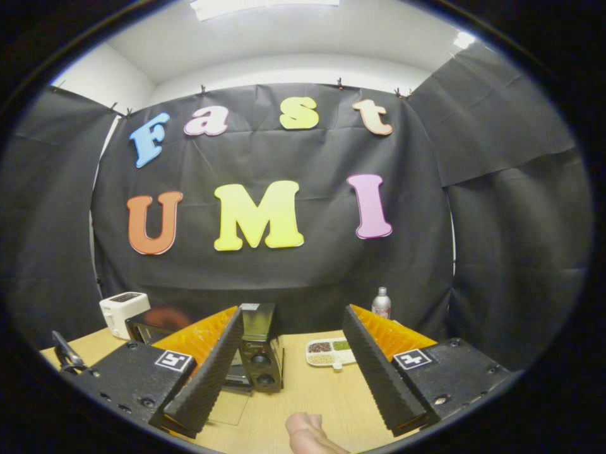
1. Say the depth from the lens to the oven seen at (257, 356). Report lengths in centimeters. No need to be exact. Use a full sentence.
The depth of the oven seen at (257, 356) is 30 cm.
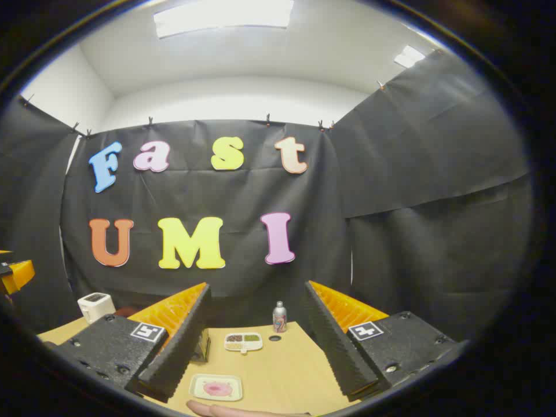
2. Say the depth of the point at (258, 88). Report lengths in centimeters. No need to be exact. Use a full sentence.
The depth of the point at (258, 88) is 151 cm.
